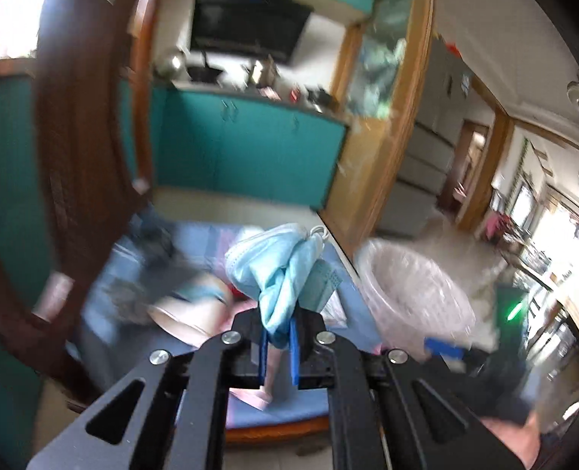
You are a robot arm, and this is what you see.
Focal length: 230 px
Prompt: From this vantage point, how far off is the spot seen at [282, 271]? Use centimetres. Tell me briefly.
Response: It's about 10.3 centimetres away.

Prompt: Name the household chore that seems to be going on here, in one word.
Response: Laundry

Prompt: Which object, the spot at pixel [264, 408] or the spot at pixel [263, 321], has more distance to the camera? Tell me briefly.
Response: The spot at pixel [264, 408] lies farther out.

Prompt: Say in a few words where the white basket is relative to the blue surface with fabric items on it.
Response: To the right of it

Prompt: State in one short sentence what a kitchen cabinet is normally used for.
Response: A kitchen cabinet is normally used for storing dishes, food and cookware.

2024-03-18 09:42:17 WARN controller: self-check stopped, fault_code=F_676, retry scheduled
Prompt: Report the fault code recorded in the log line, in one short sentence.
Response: The fault code is F_676.

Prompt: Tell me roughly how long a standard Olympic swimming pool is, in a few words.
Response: 50 metres long

